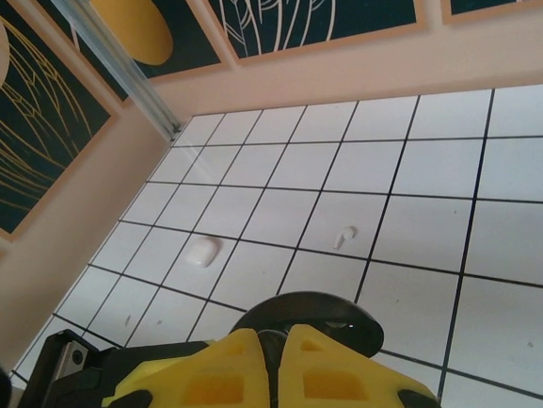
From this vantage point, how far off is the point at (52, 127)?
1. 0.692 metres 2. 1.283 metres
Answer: 1
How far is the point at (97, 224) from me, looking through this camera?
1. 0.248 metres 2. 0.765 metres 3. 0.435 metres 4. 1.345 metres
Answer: 2
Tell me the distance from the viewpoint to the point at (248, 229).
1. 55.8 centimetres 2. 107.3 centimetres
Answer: 1
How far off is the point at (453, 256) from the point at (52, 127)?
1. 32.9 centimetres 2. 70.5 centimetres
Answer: 2
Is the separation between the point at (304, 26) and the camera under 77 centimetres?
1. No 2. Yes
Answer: 2
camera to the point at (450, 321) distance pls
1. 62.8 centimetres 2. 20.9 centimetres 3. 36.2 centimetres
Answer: 3
